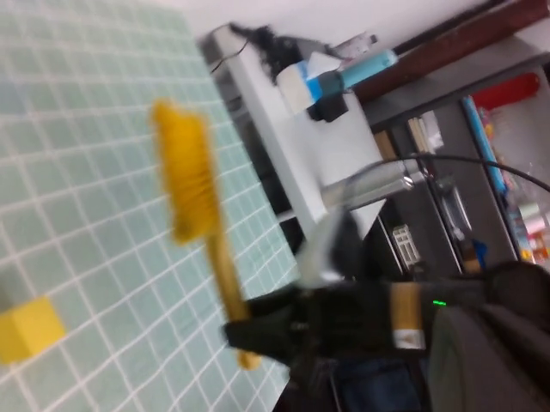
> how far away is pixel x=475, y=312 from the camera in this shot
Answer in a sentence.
The depth is 4.2 in.
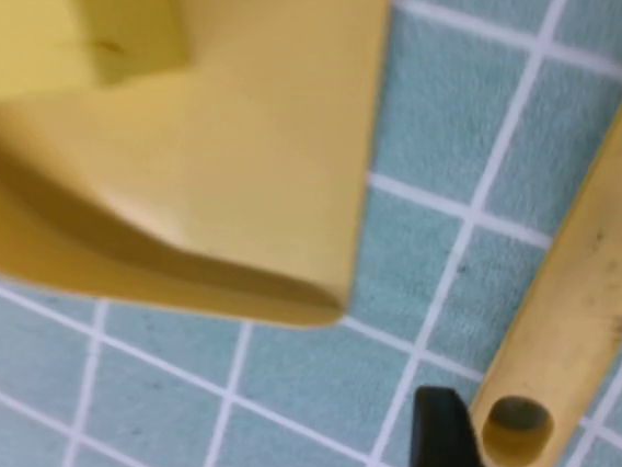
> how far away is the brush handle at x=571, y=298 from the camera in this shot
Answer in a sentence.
The depth is 5.9 in.
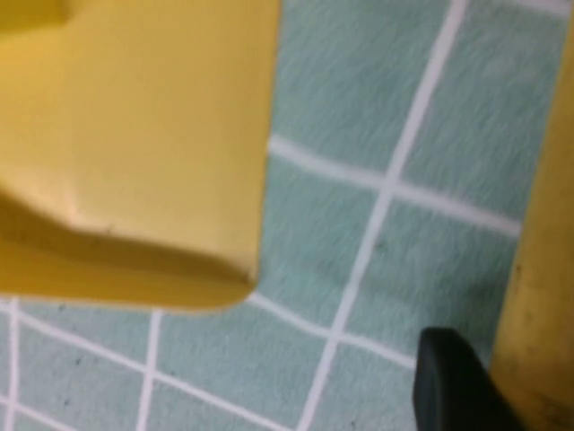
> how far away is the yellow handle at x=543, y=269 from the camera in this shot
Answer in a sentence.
The depth is 3.4 in.
